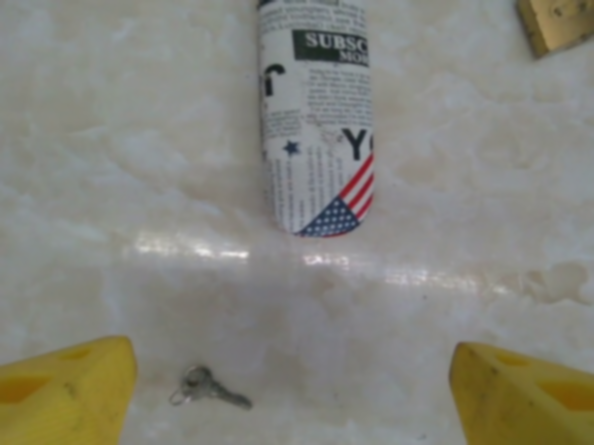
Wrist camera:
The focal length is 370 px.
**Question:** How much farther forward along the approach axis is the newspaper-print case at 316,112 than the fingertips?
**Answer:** Around 12.0 cm to go.

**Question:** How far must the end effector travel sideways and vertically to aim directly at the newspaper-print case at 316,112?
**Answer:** The offset is 1.1 cm to the right and 4.3 cm up.

